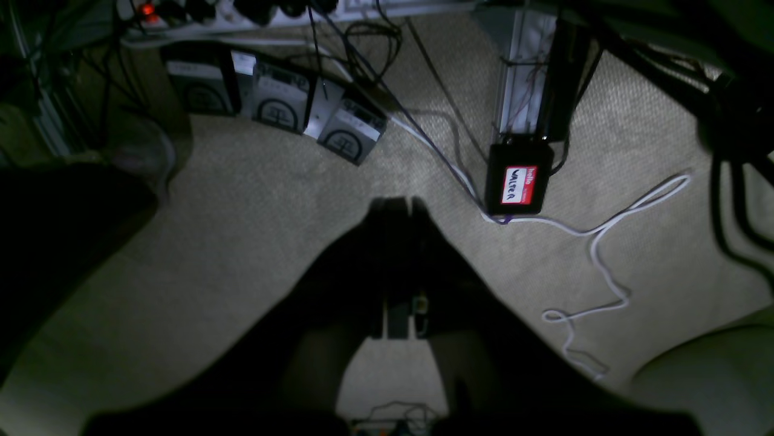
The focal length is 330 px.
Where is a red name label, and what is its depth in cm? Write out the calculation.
Position in the image: (519, 185)
Opposite edges: (515, 205), (522, 166)
Apparent size = √((522 − 515)² + (205 − 166)²) = 40 px
Real size ≈ 7.3 cm
Depth = focal length × real size ÷ apparent size = 330 × 7.3 ÷ 40 = 60.2 cm
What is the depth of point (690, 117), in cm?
58.4
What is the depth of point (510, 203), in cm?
60.5
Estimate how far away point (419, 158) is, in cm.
65.6
